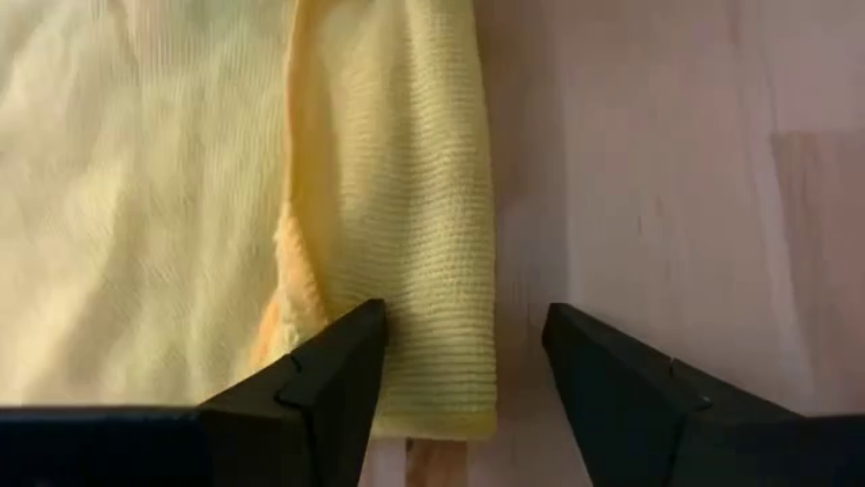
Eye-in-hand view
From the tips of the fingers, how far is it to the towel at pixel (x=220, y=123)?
3.6 in from the fingertips.

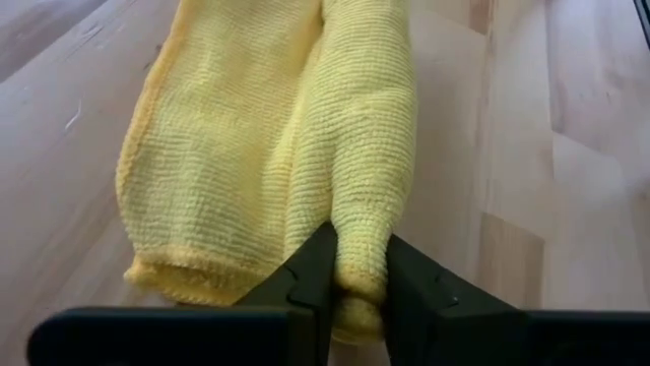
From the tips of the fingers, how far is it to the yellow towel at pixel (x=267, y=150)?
1.9 in from the fingertips.

